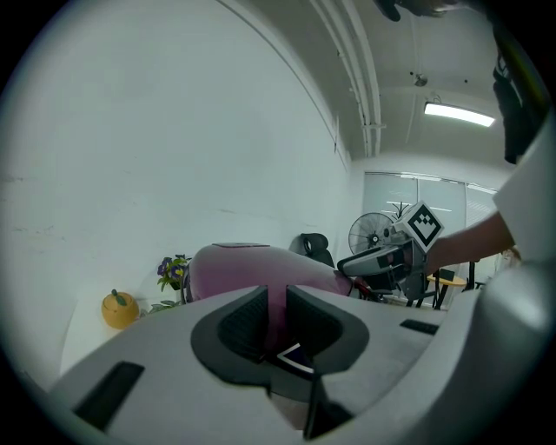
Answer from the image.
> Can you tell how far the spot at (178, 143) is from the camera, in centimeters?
I'd say 30.5 centimeters.
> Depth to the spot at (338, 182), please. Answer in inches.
About 66.2 inches.
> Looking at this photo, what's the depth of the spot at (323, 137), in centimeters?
It's 113.1 centimeters away.
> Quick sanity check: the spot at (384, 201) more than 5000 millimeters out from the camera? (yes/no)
No
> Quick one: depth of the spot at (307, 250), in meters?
It's 0.982 meters away.
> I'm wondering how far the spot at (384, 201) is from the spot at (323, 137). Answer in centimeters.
Just about 190.4 centimeters.
